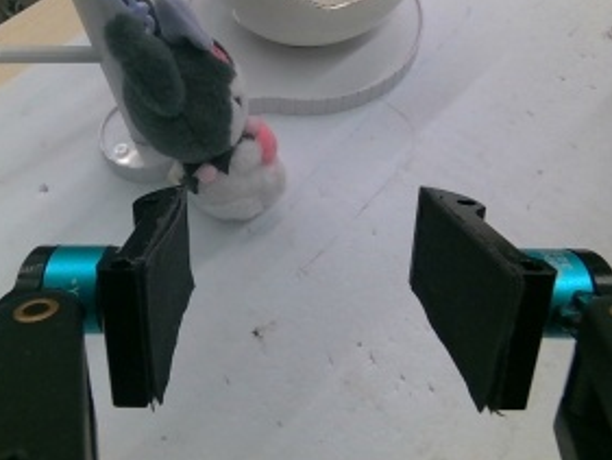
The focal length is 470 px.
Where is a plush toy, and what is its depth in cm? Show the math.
Location: (184, 97)
Opposite edges: (148, 143), (238, 77)
Apparent span = √((238 − 148)² + (143 − 77)²) = 112 px
True span ≈ 5.0 cm
Depth = focal length × true span ÷ apparent span = 470 × 5.0 ÷ 112 = 21.0 cm
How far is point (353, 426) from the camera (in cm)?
22.0
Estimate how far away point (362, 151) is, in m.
0.292
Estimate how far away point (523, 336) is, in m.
0.073
